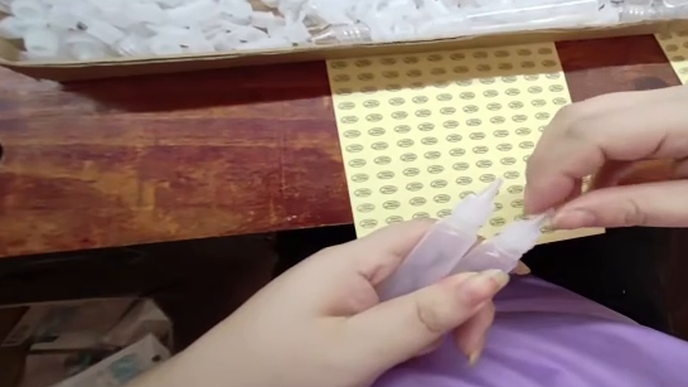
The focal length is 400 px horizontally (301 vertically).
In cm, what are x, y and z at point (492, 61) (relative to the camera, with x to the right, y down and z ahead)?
(7.8, -9.4, 19.9)

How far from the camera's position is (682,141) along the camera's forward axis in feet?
0.301

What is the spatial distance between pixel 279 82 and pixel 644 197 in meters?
0.183

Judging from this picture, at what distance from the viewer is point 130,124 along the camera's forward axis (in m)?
0.229

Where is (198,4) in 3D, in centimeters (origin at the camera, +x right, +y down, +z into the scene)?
(-6.4, -11.6, 20.5)

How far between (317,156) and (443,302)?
0.378ft

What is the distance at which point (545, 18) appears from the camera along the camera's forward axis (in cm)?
17.8

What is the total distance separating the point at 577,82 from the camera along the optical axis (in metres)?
0.192

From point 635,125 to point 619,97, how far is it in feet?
0.091

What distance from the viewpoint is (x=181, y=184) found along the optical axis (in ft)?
0.729

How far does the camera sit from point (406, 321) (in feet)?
0.438

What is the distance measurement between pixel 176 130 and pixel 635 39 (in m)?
0.254

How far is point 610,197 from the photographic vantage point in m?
0.113

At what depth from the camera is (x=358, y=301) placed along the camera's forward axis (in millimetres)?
145

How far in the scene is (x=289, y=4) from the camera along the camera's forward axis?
0.673 feet

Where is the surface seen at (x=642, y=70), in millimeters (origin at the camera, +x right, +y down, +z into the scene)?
(166, -92, 184)

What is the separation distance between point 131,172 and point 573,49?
0.240 m
